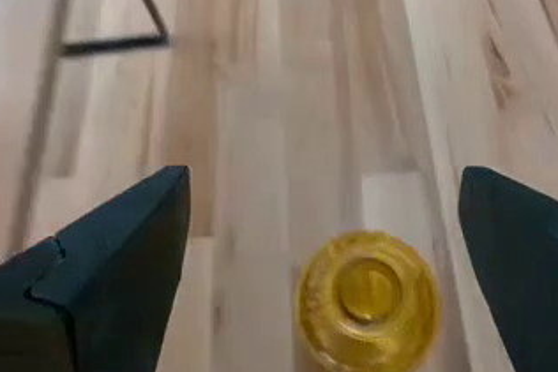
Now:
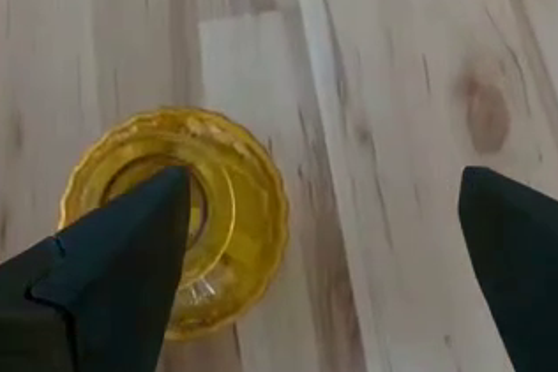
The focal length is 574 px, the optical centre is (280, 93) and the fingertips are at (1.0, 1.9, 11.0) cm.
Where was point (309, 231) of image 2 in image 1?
[441, 339]
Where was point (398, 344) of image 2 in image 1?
out of view
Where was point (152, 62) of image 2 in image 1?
[327, 202]
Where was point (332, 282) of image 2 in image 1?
out of view
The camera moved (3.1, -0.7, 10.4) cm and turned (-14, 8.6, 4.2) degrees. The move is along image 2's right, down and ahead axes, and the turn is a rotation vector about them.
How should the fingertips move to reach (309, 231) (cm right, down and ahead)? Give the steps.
Match in image 1: (441, 339)
Lens distortion: small
Without the rotation = (441, 339) rotated by (14, -8.6, -4.2) degrees = (354, 173)
Parallax in y = 173 - 231 = -58 px
Pixels from centre = 173 - 93 = 80 px
Depth = (focal length * move down - pixels from centre * move ahead) / parallax = (574 * (-0.7) - 80 * 10.4) / (-58) = (-401.8 - 832) / (-58) = -1233.8 / (-58) = 21.3 cm
Right of the camera = (x - centre x) * depth / focal length = (309 - 280) * 21.3 / 574 = 1.1 cm
Down from the camera = (y - centre y) * depth / focal length = (231 - 93) * 21.3 / 574 = 5.1 cm
From the fingertips = (right, down, depth) - fingertips = (1.1, 5.1, 21.3) - (1.0, 1.9, 11.0) = (0.1, 3.2, 10.3) cm
Would the fingertips close on that exact spot? no
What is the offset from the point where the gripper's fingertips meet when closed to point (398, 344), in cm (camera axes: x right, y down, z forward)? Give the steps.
Match in image 1: out of view, so can't triangulate
Depth by eye ~ 20.7 cm
Right of the camera = (x - centre x) * depth / focal length = (398 - 280) * 20.7 / 574 = 4.3 cm
Down from the camera = (y - centre y) * depth / focal length = (344 - 93) * 20.7 / 574 = 9.1 cm
From the fingertips = (right, down, depth) - fingertips = (4.3, 9.1, 20.7) - (1.0, 1.9, 11.0) = (3.3, 7.2, 9.7) cm
Would the fingertips close on that exact spot? no
